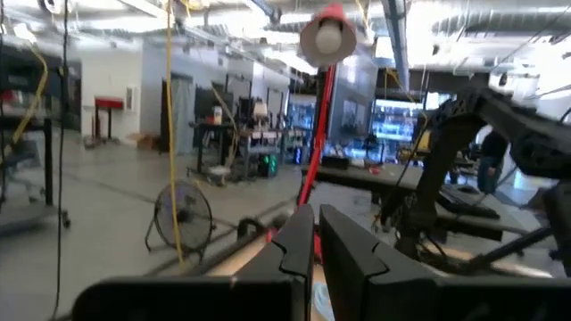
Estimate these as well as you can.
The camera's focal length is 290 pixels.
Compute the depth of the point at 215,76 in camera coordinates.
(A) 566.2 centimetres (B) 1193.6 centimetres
(A) 566.2 centimetres
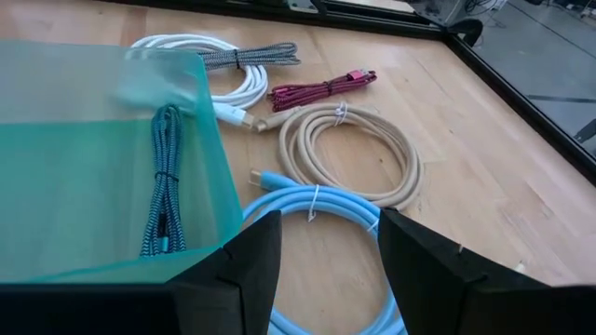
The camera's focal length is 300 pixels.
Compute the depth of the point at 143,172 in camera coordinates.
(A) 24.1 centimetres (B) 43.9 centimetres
(A) 24.1 centimetres
